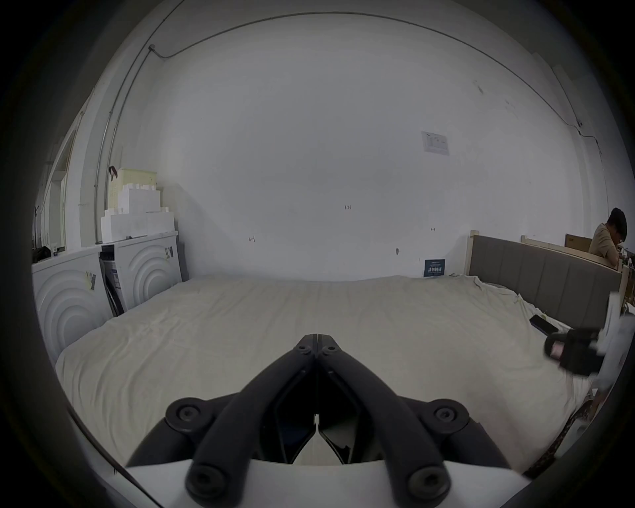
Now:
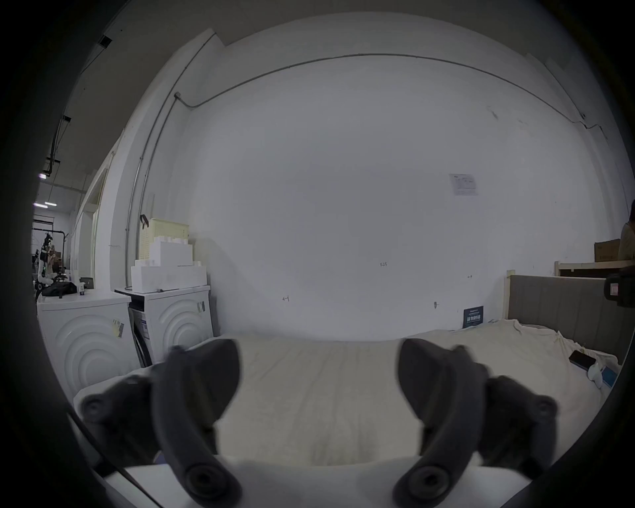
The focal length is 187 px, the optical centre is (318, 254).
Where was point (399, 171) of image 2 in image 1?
[371, 121]
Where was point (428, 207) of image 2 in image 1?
[396, 158]
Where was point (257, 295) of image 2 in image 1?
[223, 237]
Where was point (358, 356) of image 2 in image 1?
[320, 292]
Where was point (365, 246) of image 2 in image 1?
[331, 189]
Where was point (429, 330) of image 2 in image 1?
[390, 275]
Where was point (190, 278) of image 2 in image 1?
[158, 224]
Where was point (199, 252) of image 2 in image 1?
[166, 198]
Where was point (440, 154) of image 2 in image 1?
[415, 112]
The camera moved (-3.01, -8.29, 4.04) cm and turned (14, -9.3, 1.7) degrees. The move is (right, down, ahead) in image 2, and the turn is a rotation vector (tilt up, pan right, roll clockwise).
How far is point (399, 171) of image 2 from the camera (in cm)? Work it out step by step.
In image 1: (371, 121)
Lens distortion: too large to triangulate
Estimated depth ≈ 111.1 cm
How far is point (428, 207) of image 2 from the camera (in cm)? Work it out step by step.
In image 1: (396, 158)
Lens distortion: too large to triangulate
Estimated depth ≈ 106.2 cm
